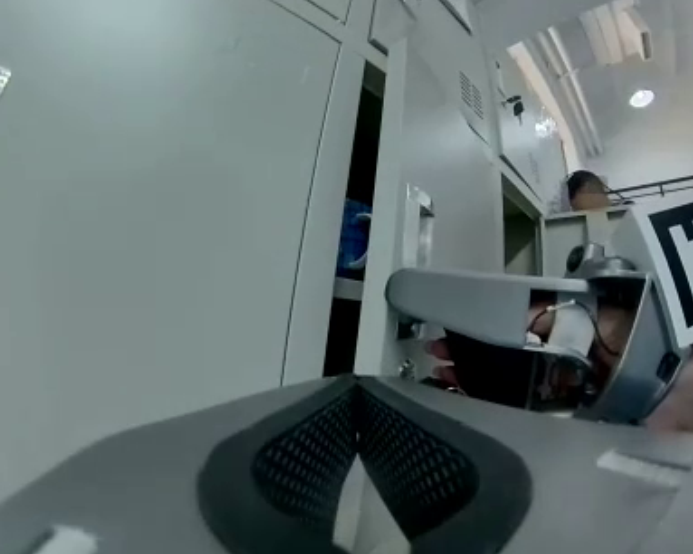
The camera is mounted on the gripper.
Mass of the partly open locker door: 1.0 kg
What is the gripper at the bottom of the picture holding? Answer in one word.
Nothing
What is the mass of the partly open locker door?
The partly open locker door has a mass of 1.0 kg.
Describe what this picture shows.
A wrist or gripper camera looks along a row of pale grey lockers, one with its door partly open, with another gripper-like device by the door and a person's head in the background.
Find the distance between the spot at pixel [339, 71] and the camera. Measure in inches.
About 7.9 inches.
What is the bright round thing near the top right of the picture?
A ceiling light
